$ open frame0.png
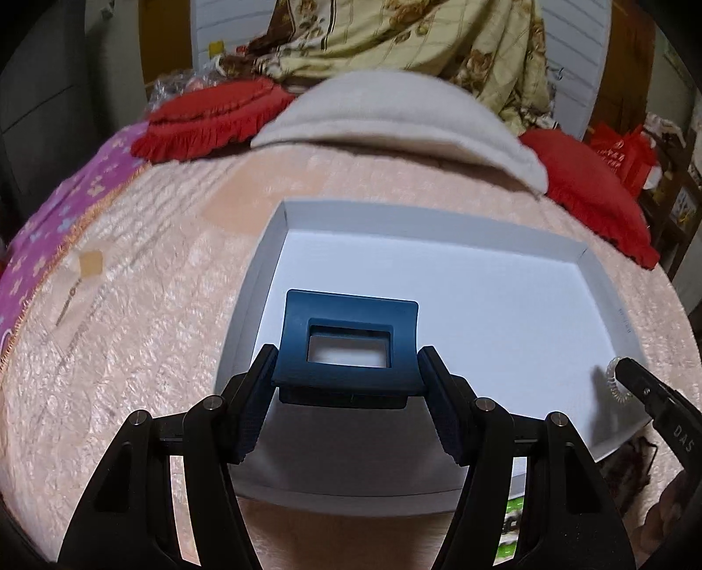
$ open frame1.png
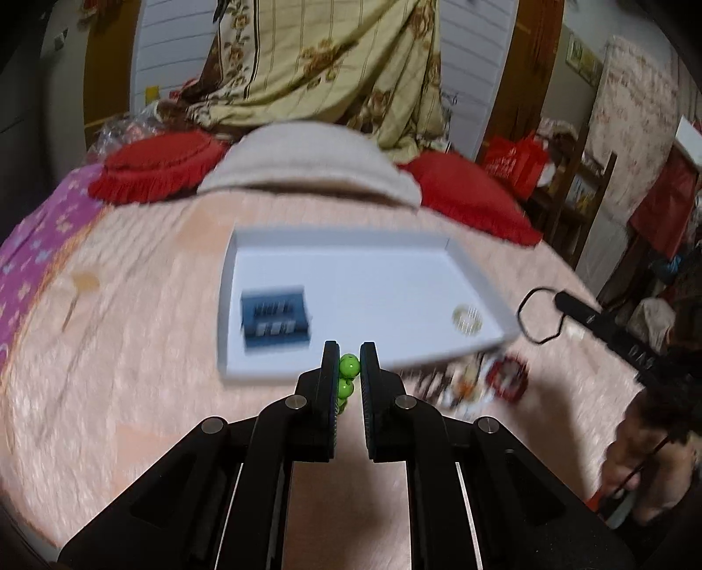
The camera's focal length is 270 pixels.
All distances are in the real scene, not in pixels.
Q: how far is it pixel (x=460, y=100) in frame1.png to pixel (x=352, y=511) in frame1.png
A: Estimated: 128.6 cm.
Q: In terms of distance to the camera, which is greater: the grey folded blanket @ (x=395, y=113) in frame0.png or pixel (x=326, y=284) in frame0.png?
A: The grey folded blanket @ (x=395, y=113) in frame0.png lies farther out.
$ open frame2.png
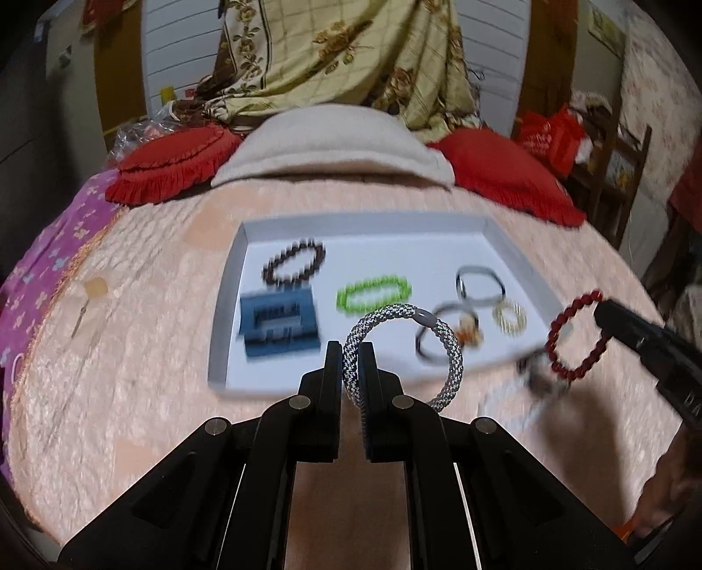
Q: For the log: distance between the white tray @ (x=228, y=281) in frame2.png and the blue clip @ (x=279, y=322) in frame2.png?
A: Around 6.8 cm, point to point.
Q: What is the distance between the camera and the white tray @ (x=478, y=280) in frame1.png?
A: The white tray @ (x=478, y=280) in frame1.png sits about 32.2 cm away.
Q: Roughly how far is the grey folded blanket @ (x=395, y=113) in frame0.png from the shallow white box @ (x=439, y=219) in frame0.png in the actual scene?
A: Roughly 17.1 cm in a straight line.
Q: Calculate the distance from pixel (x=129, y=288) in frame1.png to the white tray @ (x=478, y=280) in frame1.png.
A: I get 41.9 cm.
